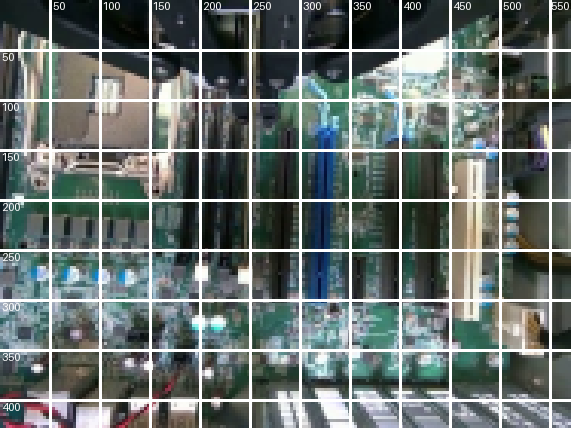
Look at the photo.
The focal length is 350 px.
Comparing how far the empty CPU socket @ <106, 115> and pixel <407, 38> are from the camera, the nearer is pixel <407, 38>.
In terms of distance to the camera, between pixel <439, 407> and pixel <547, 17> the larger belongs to pixel <547, 17>.
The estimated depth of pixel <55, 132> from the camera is 17.6 cm.
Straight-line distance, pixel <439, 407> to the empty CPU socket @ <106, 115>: 22.1 cm.
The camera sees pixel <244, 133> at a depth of 18.7 cm.
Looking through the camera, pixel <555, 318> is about 18.1 cm away.
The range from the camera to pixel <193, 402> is 16.4 cm.
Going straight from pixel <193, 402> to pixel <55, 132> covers 15.0 cm.
